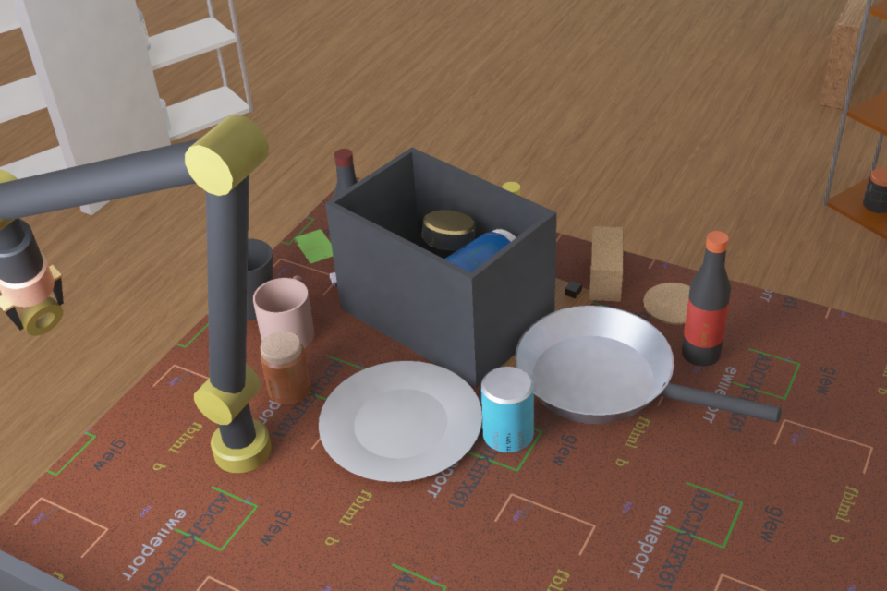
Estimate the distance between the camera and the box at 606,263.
About 180 cm.
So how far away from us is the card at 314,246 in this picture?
About 199 cm.
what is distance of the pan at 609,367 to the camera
About 171 cm.
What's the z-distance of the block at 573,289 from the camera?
About 184 cm.
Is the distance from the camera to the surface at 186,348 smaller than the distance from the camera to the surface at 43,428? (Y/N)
Y.
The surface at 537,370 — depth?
About 171 cm.
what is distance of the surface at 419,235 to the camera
About 192 cm.
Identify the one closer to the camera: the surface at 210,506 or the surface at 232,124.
The surface at 232,124.
